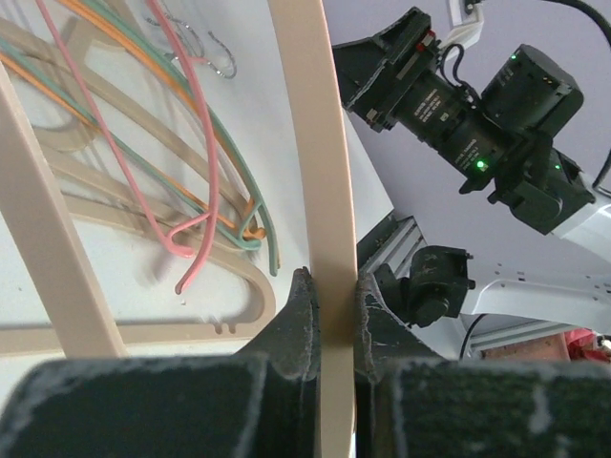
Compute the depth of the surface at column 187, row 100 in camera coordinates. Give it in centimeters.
It's about 45.1 cm away.
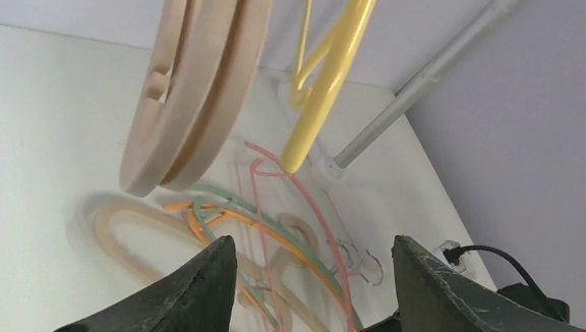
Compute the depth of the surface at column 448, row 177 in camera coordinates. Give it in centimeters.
It's about 97.8 cm away.
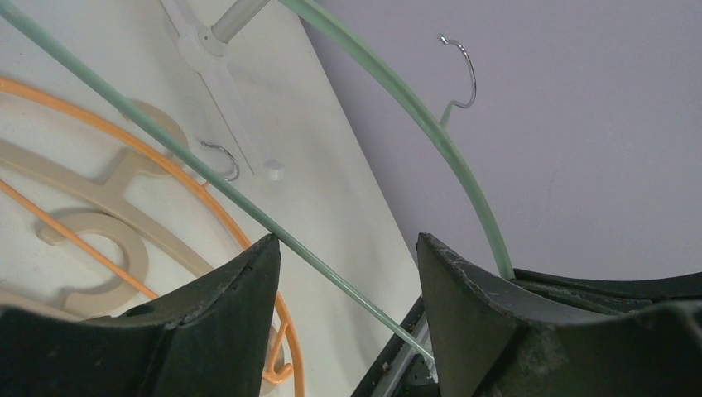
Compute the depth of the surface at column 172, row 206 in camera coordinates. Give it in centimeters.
It's about 33.9 cm away.
